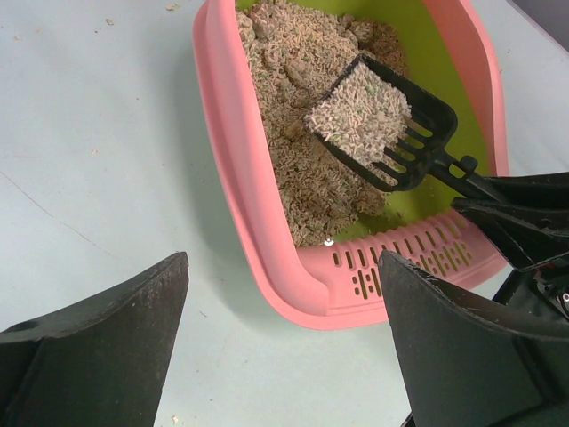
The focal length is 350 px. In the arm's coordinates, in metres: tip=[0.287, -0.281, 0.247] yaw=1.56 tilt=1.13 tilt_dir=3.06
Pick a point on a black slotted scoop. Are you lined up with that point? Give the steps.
Black slotted scoop: at (420, 155)
Going straight down, the gripper lands at: (257, 280)
Error right in the image ≈ 0.140 m
Error up in the image ≈ 0.109 m
Image right, in the arm's axes = (cos(yaw), sin(yaw)) = (cos(1.56), sin(1.56)) = (0.011, 1.000)
Image up, in the arm's axes = (-sin(yaw), cos(yaw)) = (-1.000, 0.011)
Move = error right × image right + error up × image up = 0.140 × (0.011, 1.000) + 0.109 × (-1.000, 0.011) = (-0.107, 0.141) m
Goal = tip + move = (0.287, -0.281) + (-0.107, 0.141) = (0.180, -0.140) m
Distance to move = √((-0.107)² + 0.141²) = 0.177 m
Lined up (within 0.02 m)? 0.177 ≥ 0.02, so no
